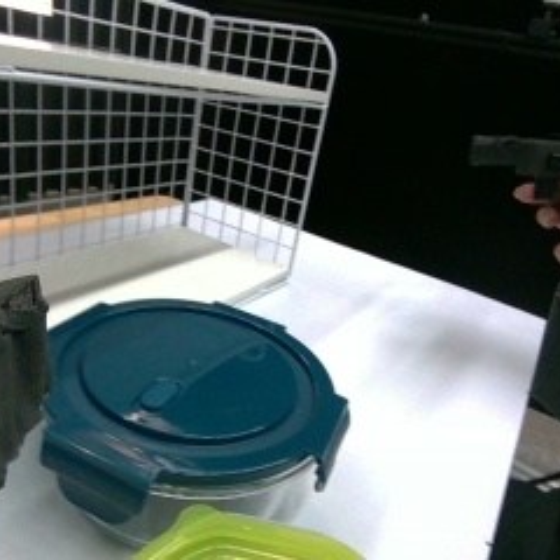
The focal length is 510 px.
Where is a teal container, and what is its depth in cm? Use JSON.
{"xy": [187, 390], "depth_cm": 23.7}
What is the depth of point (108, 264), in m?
0.481
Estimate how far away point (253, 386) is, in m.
0.251
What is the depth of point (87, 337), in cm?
26.9
